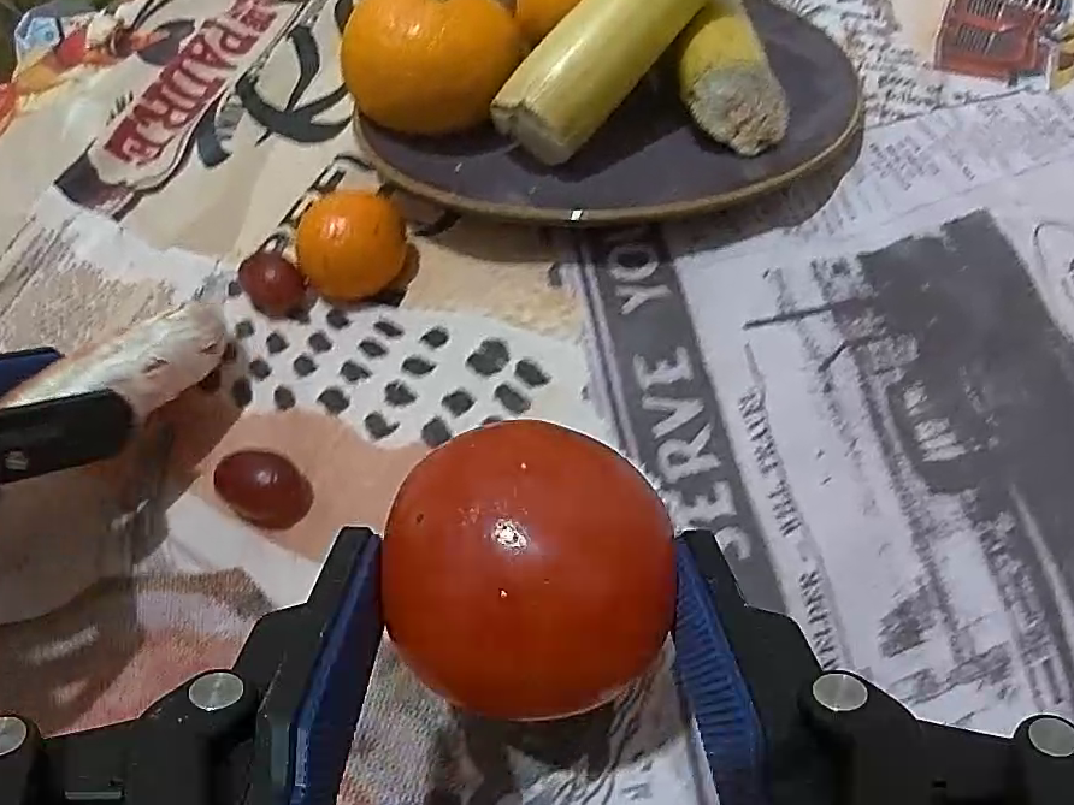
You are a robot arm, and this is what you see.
If the left and right halves of the photo were swapped, would the part of the newspaper-print cloth near [1039, 401] end up in the left half?

yes

If the newspaper-print cloth near [1039, 401] gets towed away from the middle of the image, which side goes first, left or right?

right

Would a stick that only spans the distance from the camera to the small orange near [431, 47] be long enough to touch the tomato near [525, 548] from the camera?

yes

